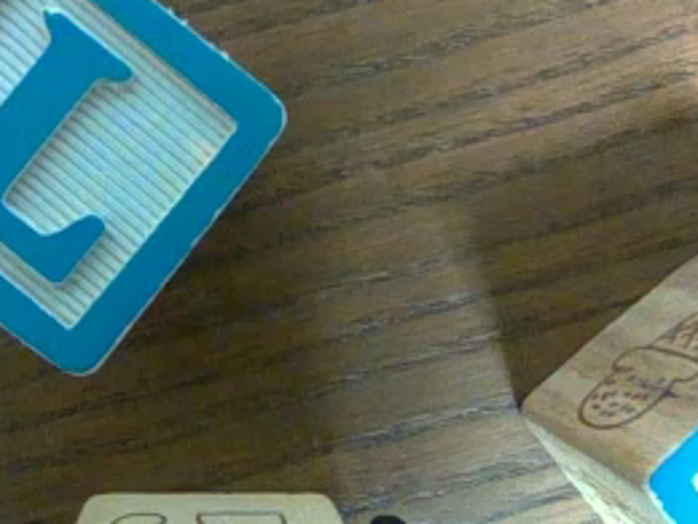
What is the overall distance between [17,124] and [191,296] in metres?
0.04

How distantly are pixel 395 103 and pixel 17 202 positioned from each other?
51 mm

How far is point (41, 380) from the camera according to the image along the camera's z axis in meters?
0.10

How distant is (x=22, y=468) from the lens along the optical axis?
0.10 meters

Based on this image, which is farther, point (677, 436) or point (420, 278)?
point (420, 278)

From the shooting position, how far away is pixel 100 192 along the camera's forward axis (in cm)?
7.2

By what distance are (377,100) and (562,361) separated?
0.128 feet

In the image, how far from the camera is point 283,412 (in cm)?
10.6

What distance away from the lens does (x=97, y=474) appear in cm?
10.3

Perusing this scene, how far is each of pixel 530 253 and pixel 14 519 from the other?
0.232 ft

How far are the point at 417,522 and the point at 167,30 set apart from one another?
6.8 cm

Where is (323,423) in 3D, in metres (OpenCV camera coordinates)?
(-0.004, 0.020, 0.107)

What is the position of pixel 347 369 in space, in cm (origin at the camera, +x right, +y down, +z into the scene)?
(-0.1, 1.3, 10.8)

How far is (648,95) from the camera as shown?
0.370ft

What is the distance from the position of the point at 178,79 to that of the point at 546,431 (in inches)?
2.35

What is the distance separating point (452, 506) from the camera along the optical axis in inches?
4.36

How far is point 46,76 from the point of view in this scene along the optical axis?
70 mm

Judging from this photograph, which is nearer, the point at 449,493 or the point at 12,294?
the point at 12,294

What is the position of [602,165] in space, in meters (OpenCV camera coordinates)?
(0.030, -0.012, 0.112)

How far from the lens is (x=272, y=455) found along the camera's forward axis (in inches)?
4.19

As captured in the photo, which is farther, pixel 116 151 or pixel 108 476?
pixel 108 476
